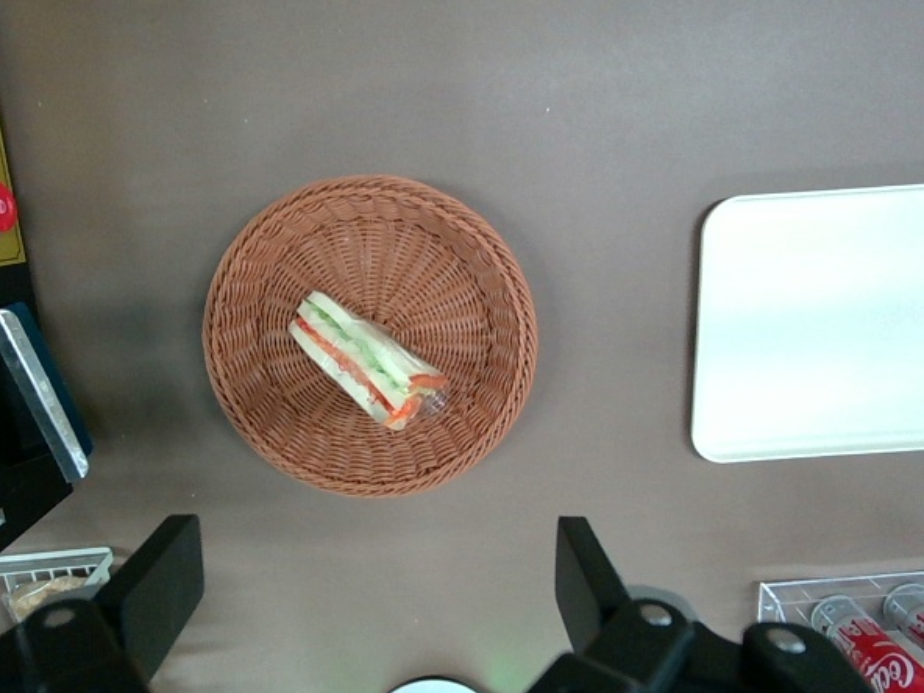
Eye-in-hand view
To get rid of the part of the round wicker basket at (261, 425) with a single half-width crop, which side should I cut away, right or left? left
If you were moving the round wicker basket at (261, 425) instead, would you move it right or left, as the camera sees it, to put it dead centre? right
